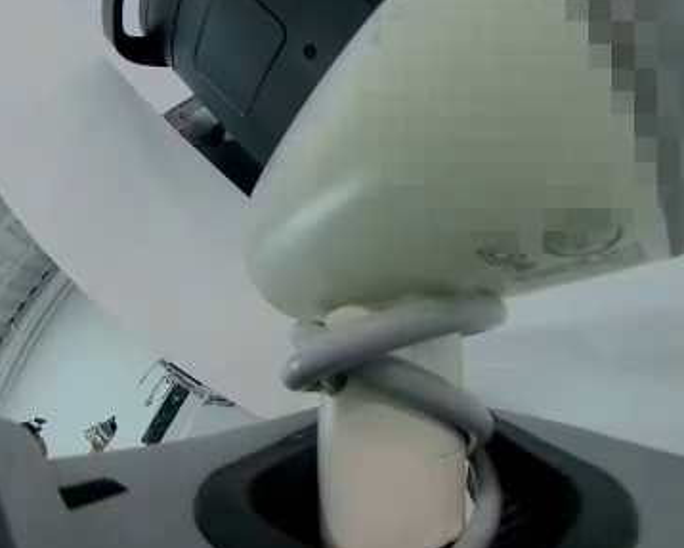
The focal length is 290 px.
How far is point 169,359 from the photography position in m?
0.372

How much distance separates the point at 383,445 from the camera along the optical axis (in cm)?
6.9

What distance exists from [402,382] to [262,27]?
0.390 m

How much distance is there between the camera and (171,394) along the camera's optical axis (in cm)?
136.7

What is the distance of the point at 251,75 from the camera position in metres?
0.336

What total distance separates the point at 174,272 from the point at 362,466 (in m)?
0.396

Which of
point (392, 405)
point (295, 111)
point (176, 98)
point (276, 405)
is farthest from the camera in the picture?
point (176, 98)

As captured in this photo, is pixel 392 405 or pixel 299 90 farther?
pixel 299 90

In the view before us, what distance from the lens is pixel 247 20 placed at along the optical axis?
0.280m

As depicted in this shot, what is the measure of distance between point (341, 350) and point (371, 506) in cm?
4.5

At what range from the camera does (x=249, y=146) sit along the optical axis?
17.59 inches

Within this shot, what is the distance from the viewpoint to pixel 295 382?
0.077 m

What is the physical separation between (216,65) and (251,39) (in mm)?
83

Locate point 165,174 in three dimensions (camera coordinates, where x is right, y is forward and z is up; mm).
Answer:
(-258, 396, 136)

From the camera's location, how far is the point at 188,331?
1.266ft

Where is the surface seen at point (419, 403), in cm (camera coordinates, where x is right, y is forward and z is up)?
(1.8, 6.9, -3.4)

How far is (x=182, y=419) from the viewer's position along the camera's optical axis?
88.3 cm

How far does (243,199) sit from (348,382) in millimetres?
420

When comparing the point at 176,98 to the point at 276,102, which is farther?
the point at 176,98

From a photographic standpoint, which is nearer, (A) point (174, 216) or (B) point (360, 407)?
(B) point (360, 407)

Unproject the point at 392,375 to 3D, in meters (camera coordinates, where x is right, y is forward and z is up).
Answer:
(0.012, 0.069, -0.025)

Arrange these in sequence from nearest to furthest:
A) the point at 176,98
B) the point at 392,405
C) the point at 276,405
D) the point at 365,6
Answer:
the point at 392,405 → the point at 365,6 → the point at 276,405 → the point at 176,98

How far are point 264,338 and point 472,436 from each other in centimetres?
38.9
